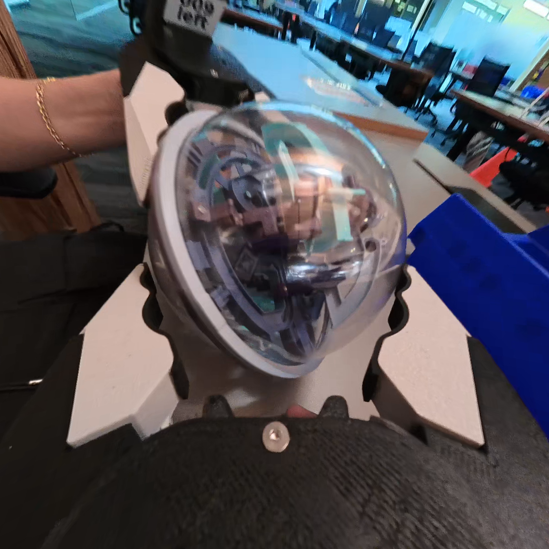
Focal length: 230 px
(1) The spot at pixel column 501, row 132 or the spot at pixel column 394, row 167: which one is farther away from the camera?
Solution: The spot at pixel column 501, row 132
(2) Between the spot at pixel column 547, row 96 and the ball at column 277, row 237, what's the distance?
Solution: 235.4 cm
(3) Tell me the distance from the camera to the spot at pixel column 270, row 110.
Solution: 11.2 cm
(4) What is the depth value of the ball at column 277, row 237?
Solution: 9.5 cm
